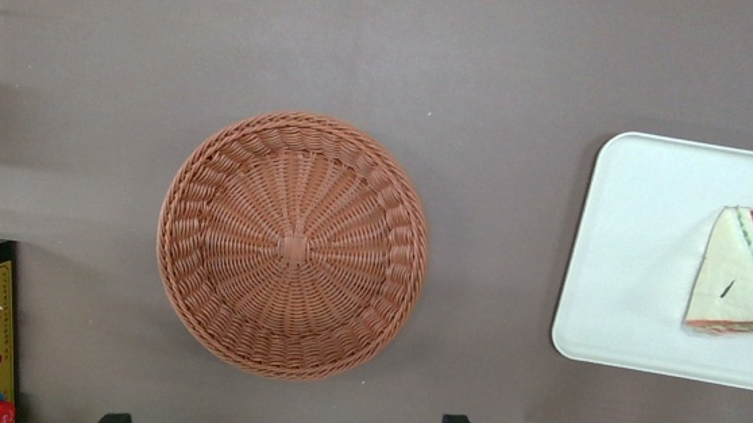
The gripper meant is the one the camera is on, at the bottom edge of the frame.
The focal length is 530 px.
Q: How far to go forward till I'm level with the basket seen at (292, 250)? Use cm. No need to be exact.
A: 45 centimetres
